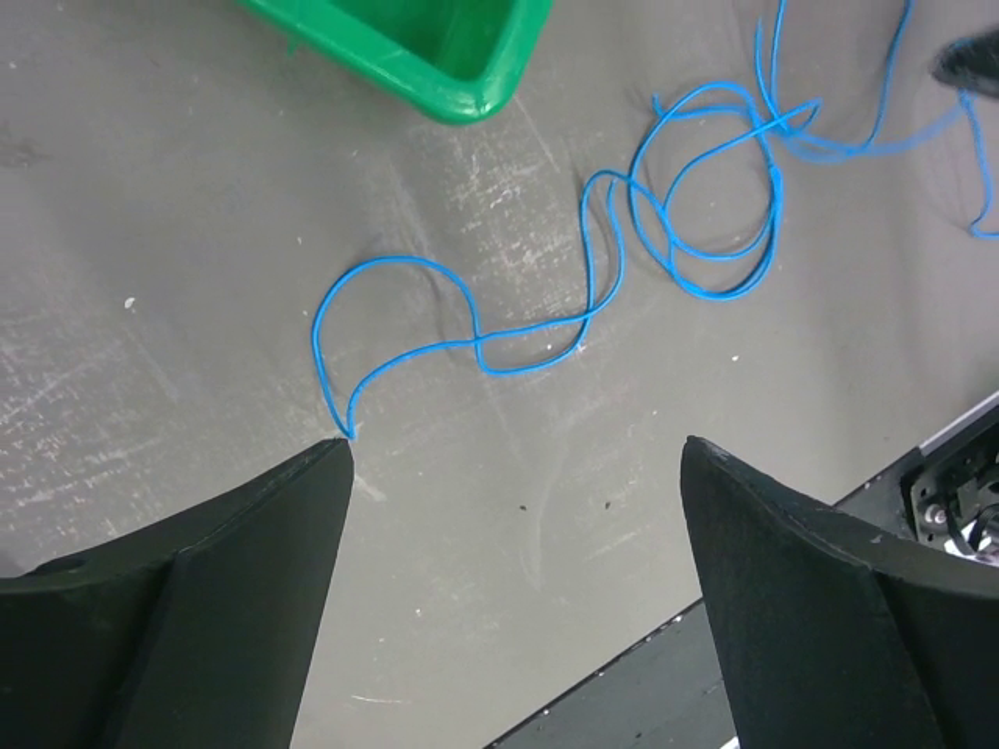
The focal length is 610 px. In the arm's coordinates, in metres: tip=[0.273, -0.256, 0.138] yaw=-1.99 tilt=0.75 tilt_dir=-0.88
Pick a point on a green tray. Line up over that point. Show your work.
Green tray: at (453, 55)
Spot straight below the gripper: (404, 363)
Gap right in the image ≈ 0.015 m
Gap up in the image ≈ 0.115 m
Image right, in the arm's axes = (cos(yaw), sin(yaw)) = (cos(-1.99), sin(-1.99)) = (-0.407, -0.913)
Image up, in the arm's axes = (-sin(yaw), cos(yaw)) = (0.913, -0.407)
Move = gap right * image right + gap up * image up = 0.015 * (-0.407, -0.913) + 0.115 * (0.913, -0.407) = (0.099, -0.060) m
Target = tip + move = (0.273, -0.256) + (0.099, -0.060) = (0.372, -0.316) m
Length of the move = sqrt(0.099^2 + (-0.060)^2) = 0.116 m
Lined up before moving (within 0.02 m)? 0.116 >= 0.02, so no
